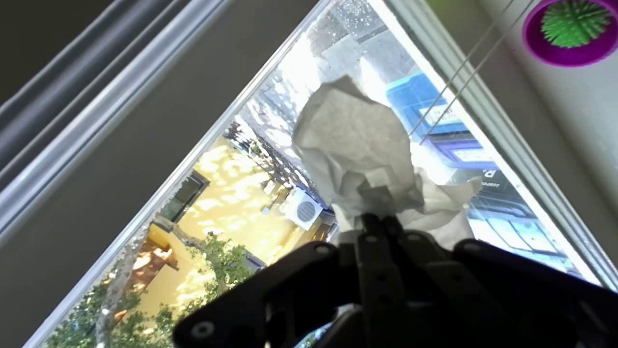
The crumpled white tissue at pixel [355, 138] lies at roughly 14.6 cm from the camera.
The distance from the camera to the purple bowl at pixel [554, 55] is 26.3 cm.
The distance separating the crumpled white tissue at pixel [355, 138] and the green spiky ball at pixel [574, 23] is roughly 21.2 cm.
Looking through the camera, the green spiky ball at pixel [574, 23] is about 24.5 cm away.
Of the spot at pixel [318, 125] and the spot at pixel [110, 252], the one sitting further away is the spot at pixel [110, 252].
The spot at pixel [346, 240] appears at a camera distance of 14.1 cm.
